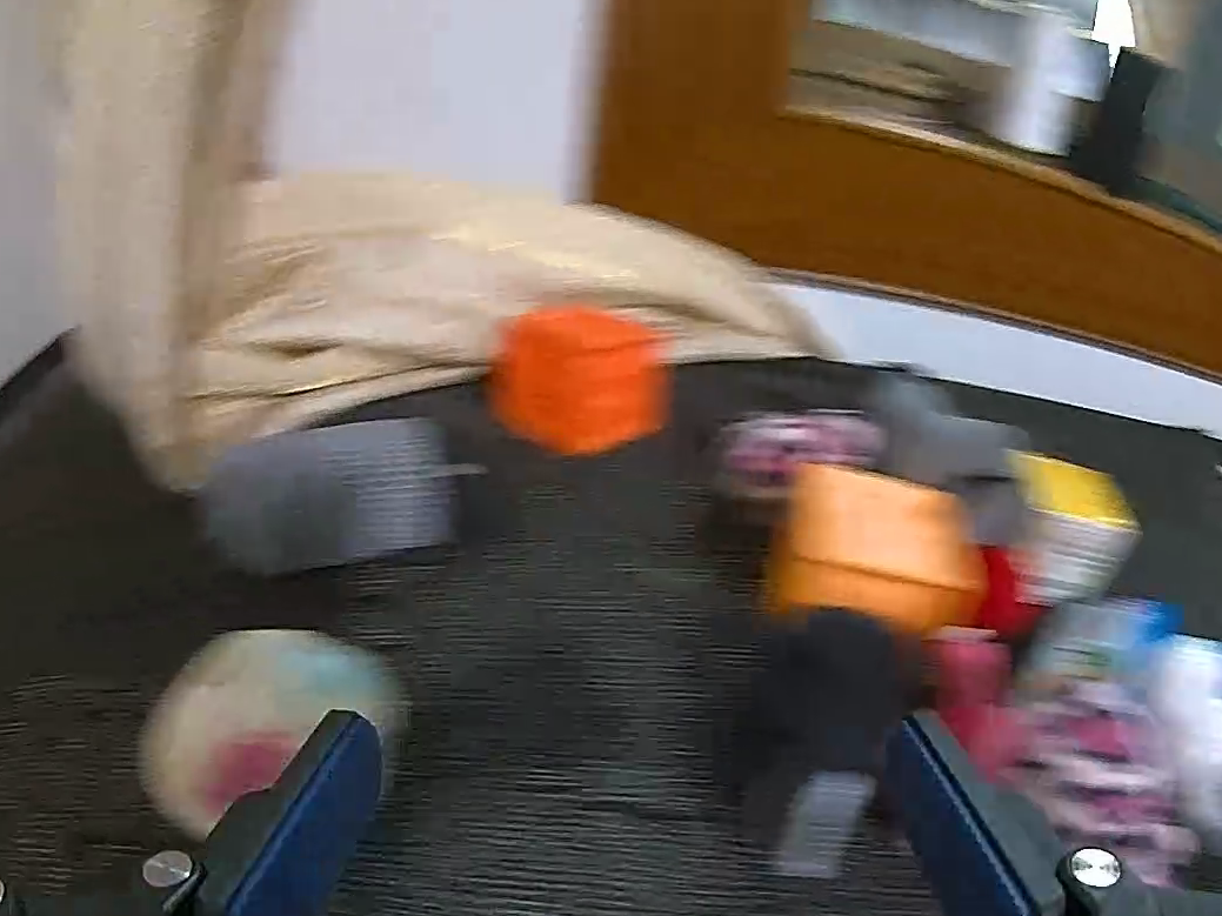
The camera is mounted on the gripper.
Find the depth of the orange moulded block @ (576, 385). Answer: 30.9 centimeters
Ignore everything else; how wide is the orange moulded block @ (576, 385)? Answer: 8.4 centimeters
